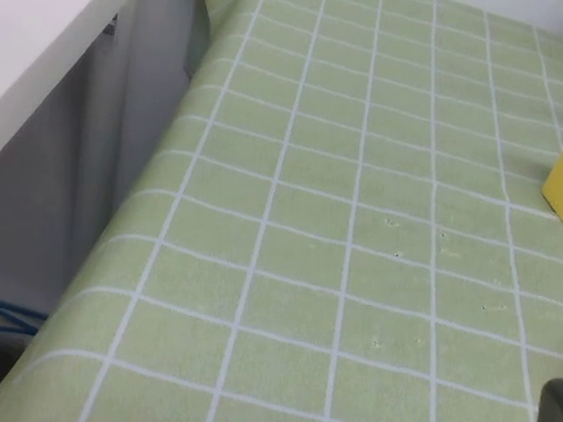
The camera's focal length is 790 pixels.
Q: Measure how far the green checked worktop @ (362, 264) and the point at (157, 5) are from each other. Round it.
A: ~49 cm
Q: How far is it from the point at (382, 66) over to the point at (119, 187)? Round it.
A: ~42 cm
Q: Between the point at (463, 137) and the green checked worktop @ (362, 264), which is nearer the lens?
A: the green checked worktop @ (362, 264)
